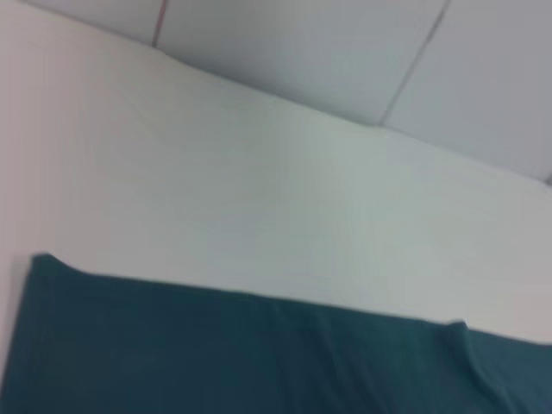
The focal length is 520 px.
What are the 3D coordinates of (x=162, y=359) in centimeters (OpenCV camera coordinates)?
(-7.0, 9.7, 34.4)

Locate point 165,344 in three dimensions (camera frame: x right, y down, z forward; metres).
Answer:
(-0.070, 0.090, 0.355)

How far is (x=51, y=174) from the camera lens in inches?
17.80

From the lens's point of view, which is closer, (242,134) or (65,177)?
(65,177)

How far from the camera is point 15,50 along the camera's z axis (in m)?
0.61

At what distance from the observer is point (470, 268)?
619 millimetres

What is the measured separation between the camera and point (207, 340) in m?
0.37

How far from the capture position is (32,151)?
0.47m

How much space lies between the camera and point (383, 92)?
0.86 m

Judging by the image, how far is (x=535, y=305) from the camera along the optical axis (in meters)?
0.61

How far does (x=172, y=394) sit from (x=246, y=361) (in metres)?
0.06

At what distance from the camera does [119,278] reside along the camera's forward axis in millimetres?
387

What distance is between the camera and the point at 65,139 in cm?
50.3

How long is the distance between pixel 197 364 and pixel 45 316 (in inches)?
4.02

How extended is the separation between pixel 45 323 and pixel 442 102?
74.4 cm

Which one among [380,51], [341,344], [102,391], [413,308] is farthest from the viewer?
[380,51]

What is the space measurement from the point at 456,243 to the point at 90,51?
52.7cm

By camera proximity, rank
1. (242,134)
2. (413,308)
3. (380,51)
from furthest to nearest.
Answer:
1. (380,51)
2. (242,134)
3. (413,308)

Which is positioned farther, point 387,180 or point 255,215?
point 387,180

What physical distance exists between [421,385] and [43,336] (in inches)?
11.19

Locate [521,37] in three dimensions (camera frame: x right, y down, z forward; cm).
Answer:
(39.8, -27.5, 84.1)

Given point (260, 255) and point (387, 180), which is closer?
point (260, 255)

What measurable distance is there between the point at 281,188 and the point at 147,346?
0.943 feet
